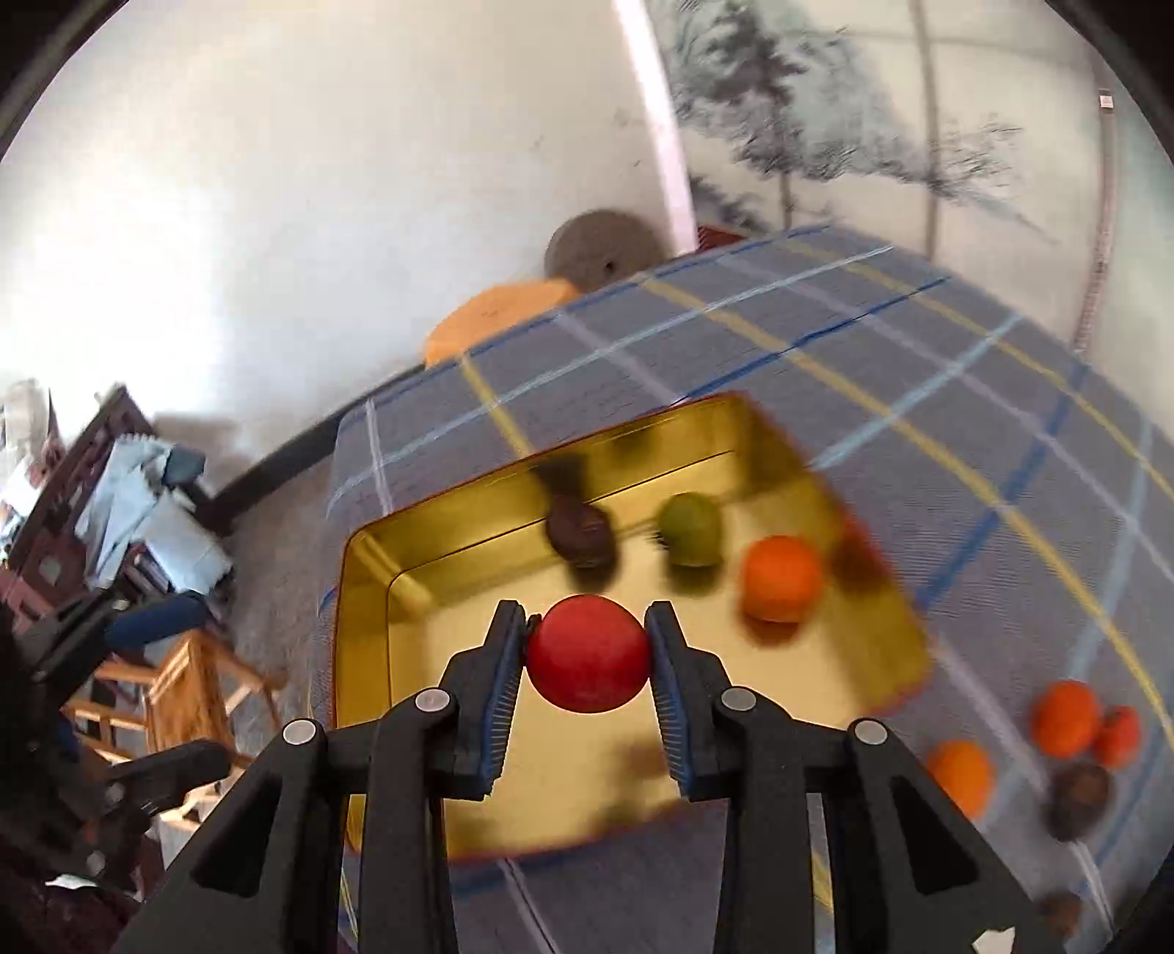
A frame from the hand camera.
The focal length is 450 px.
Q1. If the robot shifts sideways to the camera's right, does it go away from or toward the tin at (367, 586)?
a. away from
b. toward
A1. a

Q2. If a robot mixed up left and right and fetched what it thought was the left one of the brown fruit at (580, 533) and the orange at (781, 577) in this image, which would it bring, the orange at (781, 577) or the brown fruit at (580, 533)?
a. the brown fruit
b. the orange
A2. b

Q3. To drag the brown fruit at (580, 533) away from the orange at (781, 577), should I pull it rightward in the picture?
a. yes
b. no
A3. b

